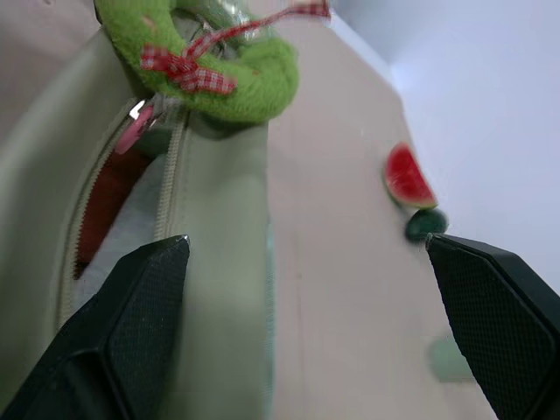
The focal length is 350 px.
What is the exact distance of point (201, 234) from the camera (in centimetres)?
11.4

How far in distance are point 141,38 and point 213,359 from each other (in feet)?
0.323

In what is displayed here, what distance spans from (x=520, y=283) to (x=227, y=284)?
7.5 centimetres

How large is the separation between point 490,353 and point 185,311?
0.075 metres

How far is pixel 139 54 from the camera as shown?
0.109 metres

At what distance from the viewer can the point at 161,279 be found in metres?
0.082

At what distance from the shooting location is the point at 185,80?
11.2cm

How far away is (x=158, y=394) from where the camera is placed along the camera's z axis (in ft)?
0.248

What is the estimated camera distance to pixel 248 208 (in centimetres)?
12.1

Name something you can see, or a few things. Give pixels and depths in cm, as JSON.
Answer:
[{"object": "red checked bow", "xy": [188, 68], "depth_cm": 11.2}]

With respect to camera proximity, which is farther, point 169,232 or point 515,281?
point 169,232

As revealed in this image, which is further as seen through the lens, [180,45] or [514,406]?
[180,45]

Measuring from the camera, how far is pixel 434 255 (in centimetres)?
9.8

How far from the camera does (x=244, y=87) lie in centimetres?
12.1

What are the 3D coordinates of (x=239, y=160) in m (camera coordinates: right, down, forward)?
(-0.013, -0.018, 0.128)

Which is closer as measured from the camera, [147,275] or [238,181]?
[147,275]

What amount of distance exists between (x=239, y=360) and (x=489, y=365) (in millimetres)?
60

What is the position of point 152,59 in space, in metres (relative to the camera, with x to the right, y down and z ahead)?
(-0.039, -0.047, 0.108)
